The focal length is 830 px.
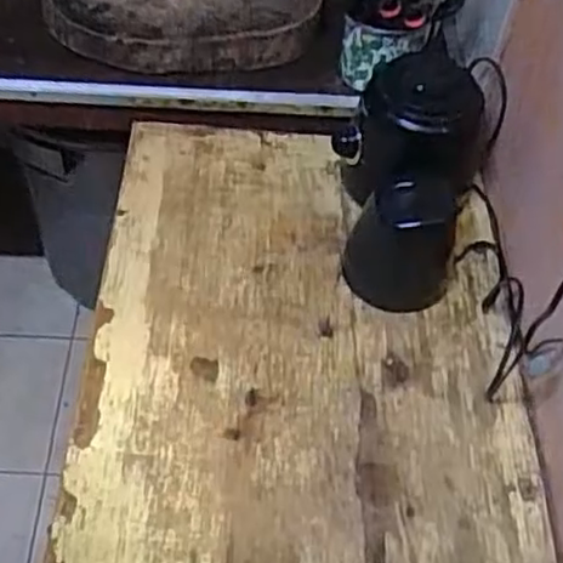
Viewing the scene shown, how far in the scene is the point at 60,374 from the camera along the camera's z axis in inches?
67.19

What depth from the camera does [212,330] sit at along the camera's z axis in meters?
0.881

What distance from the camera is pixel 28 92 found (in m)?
1.050

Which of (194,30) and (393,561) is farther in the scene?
(194,30)

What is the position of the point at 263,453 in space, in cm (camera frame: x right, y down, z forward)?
(-1.7, 16.1, 79.6)

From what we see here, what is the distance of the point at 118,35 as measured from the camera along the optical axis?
1.038m

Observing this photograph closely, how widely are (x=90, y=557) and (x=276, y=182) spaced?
494mm

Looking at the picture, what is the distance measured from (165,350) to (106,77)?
426 mm

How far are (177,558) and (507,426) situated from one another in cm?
34.2

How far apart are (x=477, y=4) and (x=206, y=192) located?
45.3 centimetres

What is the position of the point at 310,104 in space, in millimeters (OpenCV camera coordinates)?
(37, -228, 1064)

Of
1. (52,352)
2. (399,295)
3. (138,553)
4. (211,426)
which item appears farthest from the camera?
(52,352)

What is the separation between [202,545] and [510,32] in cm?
64.6

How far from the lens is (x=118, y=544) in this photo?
2.399 feet

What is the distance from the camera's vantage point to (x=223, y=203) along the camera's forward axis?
99.9 centimetres

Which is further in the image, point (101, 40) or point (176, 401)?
point (101, 40)

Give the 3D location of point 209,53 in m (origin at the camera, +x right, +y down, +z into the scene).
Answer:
(-0.094, -0.298, 1.069)

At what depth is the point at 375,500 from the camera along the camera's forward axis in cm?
77.8

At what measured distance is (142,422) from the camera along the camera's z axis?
805 mm

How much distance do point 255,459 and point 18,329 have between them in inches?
43.67

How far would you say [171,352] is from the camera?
2.819 ft

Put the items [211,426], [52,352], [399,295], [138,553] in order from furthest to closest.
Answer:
1. [52,352]
2. [399,295]
3. [211,426]
4. [138,553]

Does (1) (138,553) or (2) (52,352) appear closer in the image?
(1) (138,553)
